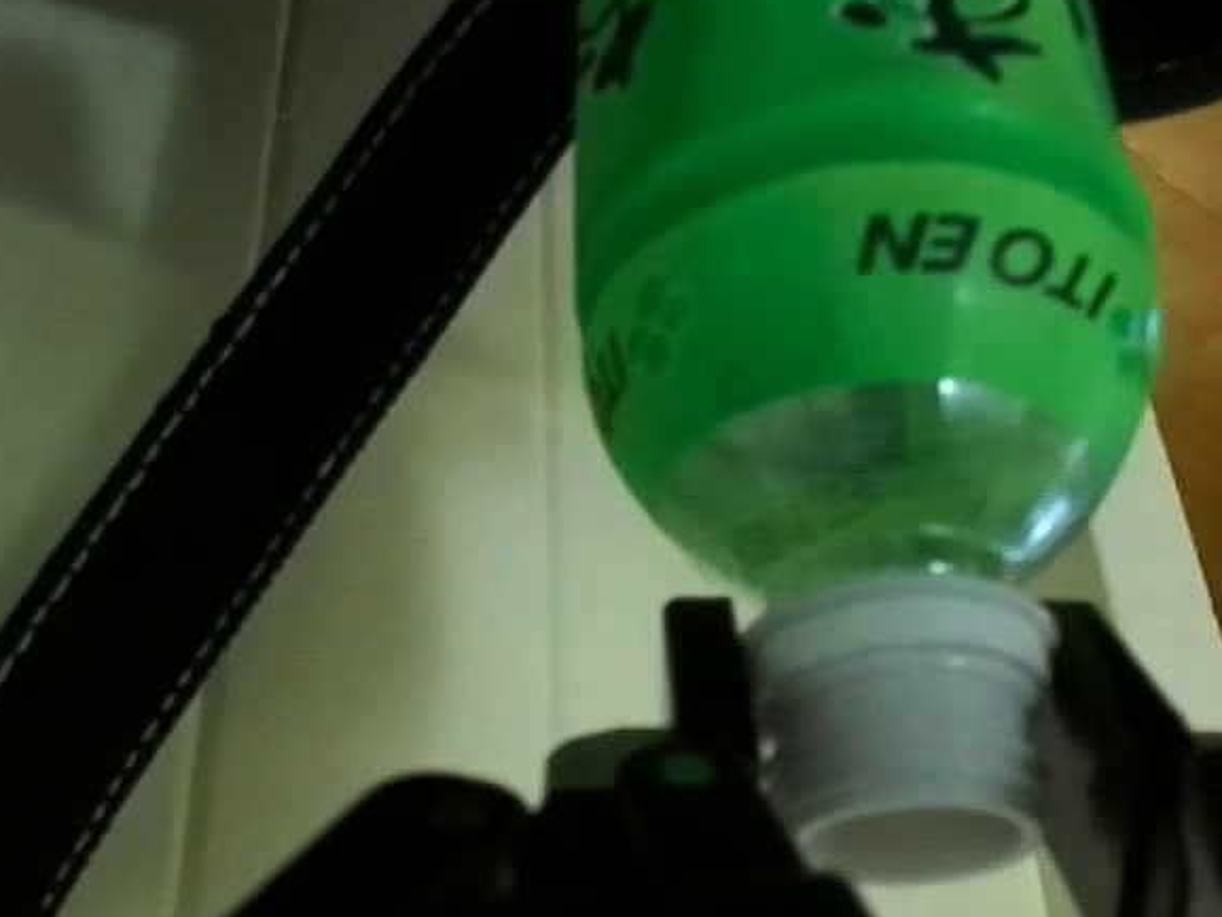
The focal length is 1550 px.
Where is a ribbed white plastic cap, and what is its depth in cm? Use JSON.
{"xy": [901, 754], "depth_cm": 14.4}
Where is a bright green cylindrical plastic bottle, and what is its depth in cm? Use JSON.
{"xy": [863, 170], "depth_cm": 15.3}
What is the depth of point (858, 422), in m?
0.15
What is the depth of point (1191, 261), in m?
1.40
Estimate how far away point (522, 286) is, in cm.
42.8
